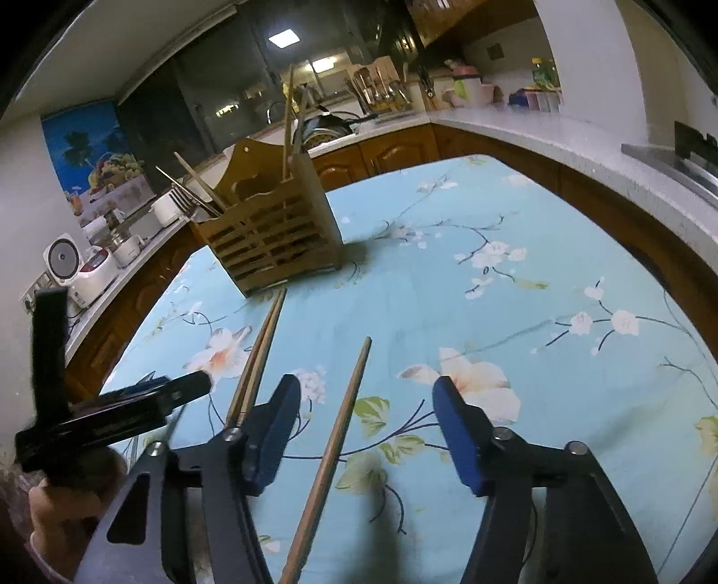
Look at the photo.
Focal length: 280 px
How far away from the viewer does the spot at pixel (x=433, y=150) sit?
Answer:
Around 112.7 cm
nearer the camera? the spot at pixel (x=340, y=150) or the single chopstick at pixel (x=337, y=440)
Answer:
The single chopstick at pixel (x=337, y=440)
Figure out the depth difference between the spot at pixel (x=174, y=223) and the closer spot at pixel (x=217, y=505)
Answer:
Around 144.1 cm
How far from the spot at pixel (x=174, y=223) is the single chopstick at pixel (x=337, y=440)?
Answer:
Around 195.6 cm
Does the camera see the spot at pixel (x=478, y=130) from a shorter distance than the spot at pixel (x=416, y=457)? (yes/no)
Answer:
No
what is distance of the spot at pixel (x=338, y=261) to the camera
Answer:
Around 31.6 cm
